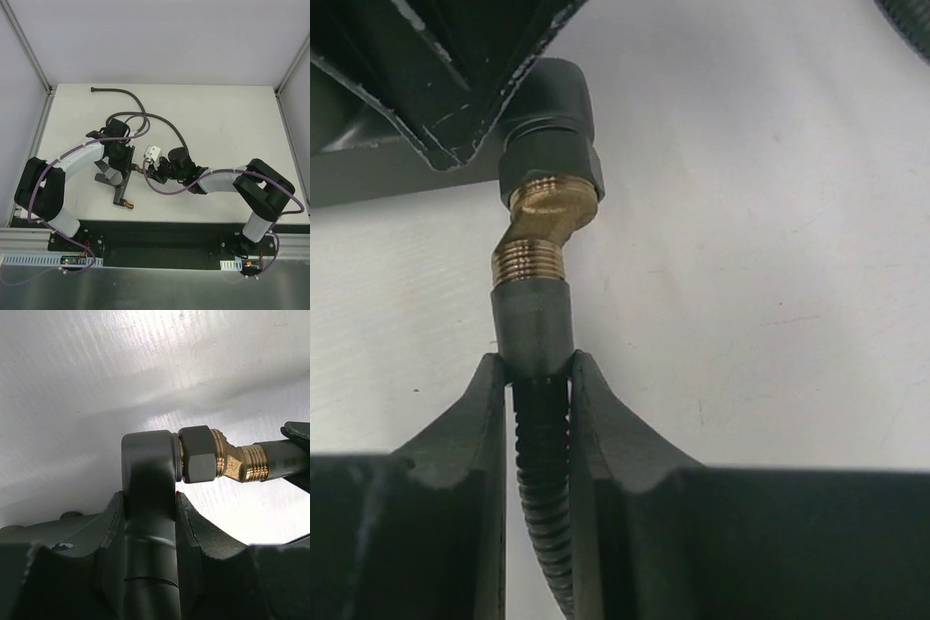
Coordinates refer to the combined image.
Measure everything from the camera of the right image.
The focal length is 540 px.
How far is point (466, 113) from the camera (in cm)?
14.1
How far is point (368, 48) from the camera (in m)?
0.122
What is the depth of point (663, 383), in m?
0.202
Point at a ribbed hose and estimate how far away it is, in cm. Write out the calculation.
Position in the image: (544, 459)
Endpoints: (540, 378), (544, 575)
Size in pixels = sqrt((544 - 540)^2 + (575 - 378)^2) = 197 px
True size ≈ 5.0 cm
Depth = focal length * true size / size in pixels = 540 * 5.0 / 197 = 13.7 cm
